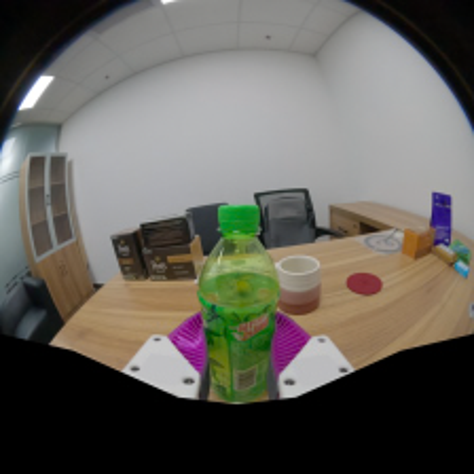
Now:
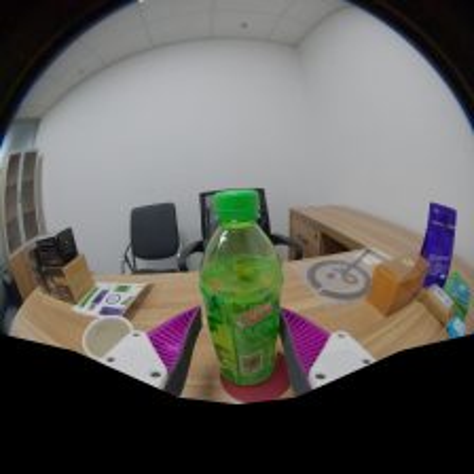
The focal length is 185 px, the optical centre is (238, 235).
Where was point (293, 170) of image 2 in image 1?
[327, 171]
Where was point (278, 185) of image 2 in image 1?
[315, 185]
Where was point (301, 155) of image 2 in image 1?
[333, 157]
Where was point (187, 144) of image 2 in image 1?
[233, 150]
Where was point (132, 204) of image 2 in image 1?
[182, 205]
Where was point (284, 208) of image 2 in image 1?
[324, 205]
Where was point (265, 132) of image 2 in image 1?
[301, 138]
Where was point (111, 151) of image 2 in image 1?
[156, 155]
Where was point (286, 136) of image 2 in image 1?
[319, 141]
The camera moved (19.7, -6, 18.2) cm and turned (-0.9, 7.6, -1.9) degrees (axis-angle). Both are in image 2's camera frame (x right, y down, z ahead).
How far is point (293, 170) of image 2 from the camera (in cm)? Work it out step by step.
In image 1: (327, 171)
Lens distortion: too large to triangulate
Depth: about 151.8 cm
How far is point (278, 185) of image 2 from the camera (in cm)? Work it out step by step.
In image 1: (315, 185)
Lens distortion: too large to triangulate
Depth: about 154.2 cm
